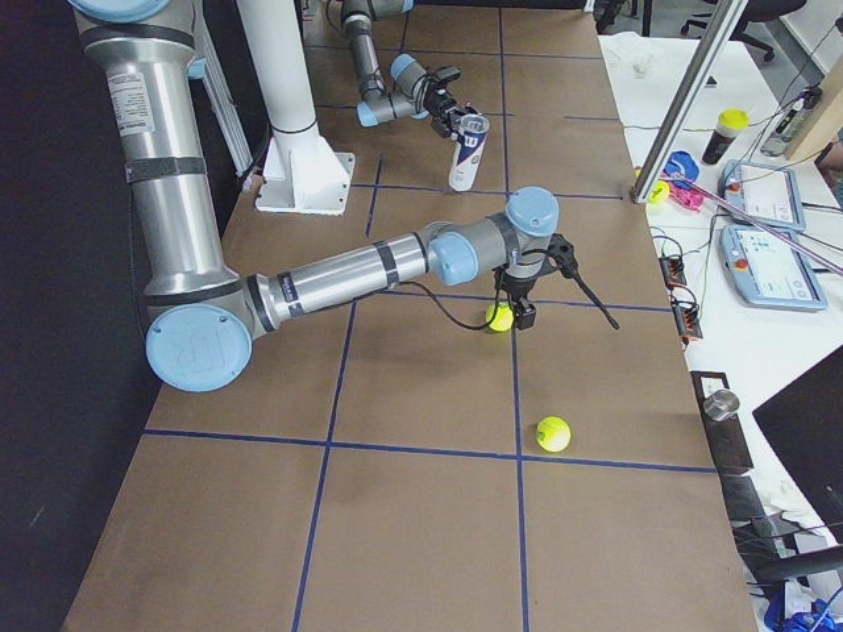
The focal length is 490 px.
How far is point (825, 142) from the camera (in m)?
1.66
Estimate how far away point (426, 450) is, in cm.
101.4
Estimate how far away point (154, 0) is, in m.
0.51
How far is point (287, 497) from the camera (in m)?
0.96
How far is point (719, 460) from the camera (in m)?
1.02
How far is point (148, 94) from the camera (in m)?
0.54
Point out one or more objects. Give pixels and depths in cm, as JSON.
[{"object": "blue cloth", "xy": [681, 167], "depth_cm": 167.2}, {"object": "black computer monitor", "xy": [804, 424], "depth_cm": 88.6}, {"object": "dark bottle yellow lid", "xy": [731, 120], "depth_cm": 156.0}, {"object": "aluminium frame post", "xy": [722, 24], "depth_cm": 102.4}, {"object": "spare tennis balls on desk", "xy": [659, 194], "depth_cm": 155.1}, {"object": "metal cup", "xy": [718, 406], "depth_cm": 107.9}]
